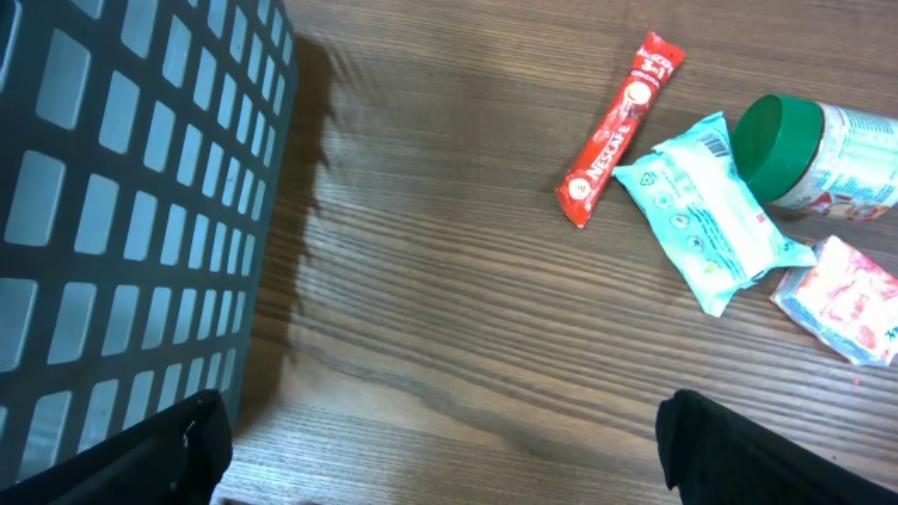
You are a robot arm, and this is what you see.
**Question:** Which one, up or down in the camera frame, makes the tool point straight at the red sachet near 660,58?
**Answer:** up

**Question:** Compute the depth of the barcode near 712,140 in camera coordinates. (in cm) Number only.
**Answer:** 30.1

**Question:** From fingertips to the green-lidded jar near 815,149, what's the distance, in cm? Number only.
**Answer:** 29.1

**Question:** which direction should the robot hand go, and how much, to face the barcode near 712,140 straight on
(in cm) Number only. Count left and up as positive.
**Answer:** -17.5, 0.7

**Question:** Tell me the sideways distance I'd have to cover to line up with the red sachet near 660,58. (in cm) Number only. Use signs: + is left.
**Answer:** -15.5

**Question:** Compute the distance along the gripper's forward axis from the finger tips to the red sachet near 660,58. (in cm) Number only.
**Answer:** 29.2

